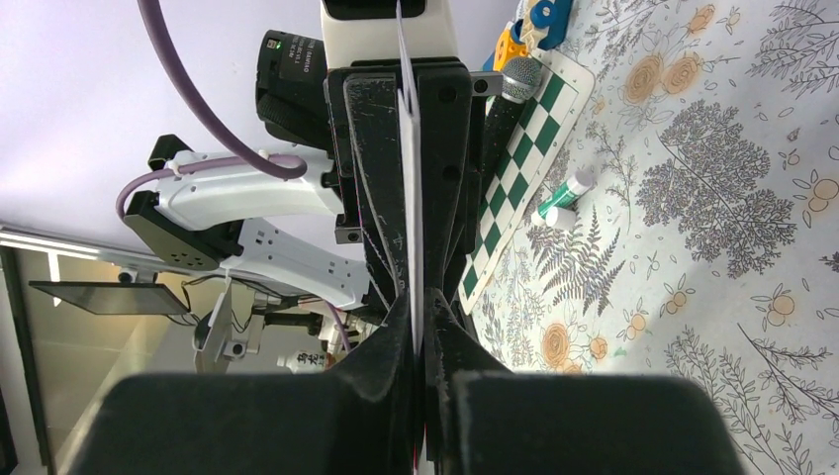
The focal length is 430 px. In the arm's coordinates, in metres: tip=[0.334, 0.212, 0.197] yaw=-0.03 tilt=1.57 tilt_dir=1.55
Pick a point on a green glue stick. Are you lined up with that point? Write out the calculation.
Green glue stick: at (578, 183)
Spot straight below the gripper: (804, 371)
Offset right in the image ≈ -0.076 m
Offset up in the image ≈ 0.201 m
Image right, in the arm's axes = (cos(yaw), sin(yaw)) = (cos(-0.03), sin(-0.03)) = (1.000, -0.030)
Image up, in the arm's axes = (-sin(yaw), cos(yaw)) = (0.030, 1.000)
Move = offset right × image right + offset up × image up = -0.076 × (1.000, -0.030) + 0.201 × (0.030, 1.000) = (-0.070, 0.203) m
New position = tip + move = (0.334, 0.212) + (-0.070, 0.203) = (0.264, 0.415) m
Length of the move = √((-0.070)² + 0.203²) = 0.215 m
Lined up (within 0.02 m)? 0.215 ≥ 0.02, so no
